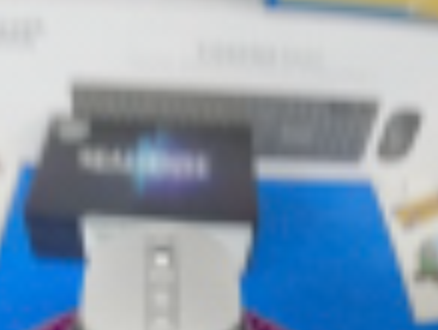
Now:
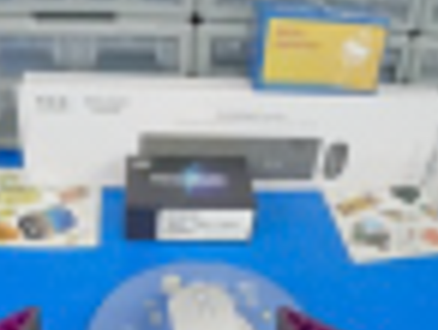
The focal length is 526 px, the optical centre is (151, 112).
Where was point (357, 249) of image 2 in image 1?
[424, 292]
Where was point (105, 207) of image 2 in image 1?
[15, 196]
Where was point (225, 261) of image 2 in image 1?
hidden
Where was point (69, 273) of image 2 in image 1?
out of view
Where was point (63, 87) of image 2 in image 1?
out of view
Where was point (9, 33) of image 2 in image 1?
out of view
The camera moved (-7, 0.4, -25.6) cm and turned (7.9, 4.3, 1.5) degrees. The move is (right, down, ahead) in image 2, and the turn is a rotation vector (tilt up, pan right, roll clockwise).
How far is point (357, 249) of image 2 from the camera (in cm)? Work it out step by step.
In image 1: (424, 292)
Lens distortion: too large to triangulate
Depth by eye ≈ 55.8 cm
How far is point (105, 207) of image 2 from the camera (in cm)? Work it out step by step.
In image 1: (15, 196)
Lens distortion: small
Without the rotation = (15, 196) rotated by (-7.9, -4.3, -1.5) degrees = (-30, 280)
Shift in x = -30 - 105 = -135 px
Pixels from centre = -30 - 151 = -181 px
Depth = (focal length × move right - pixels from centre × move ahead) / shift = (526 × (-7) - (-181) × (-25.6)) / (-135) = (-3682 - 4633.6) / (-135) = -8315.6 / (-135) = 61.6 cm
